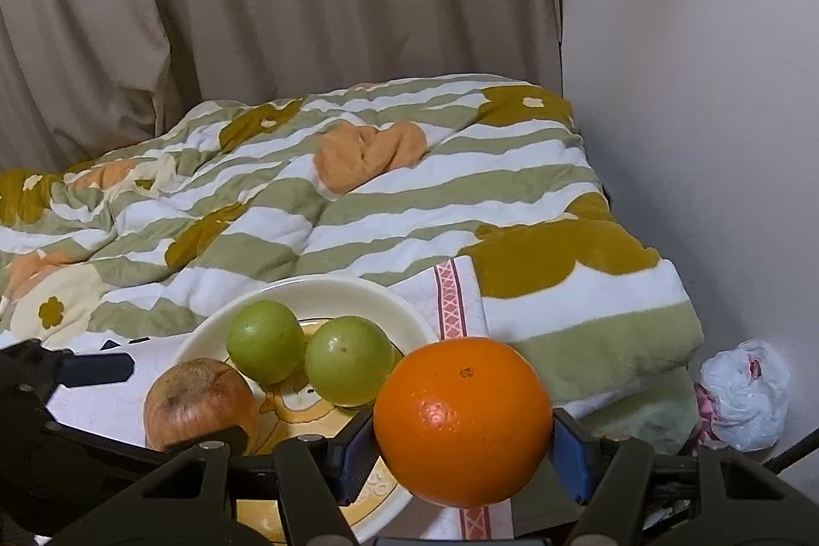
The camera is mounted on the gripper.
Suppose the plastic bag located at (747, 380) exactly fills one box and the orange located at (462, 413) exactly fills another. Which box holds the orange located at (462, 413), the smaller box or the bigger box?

The smaller box

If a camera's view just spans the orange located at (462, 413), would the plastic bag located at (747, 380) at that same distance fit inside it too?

No

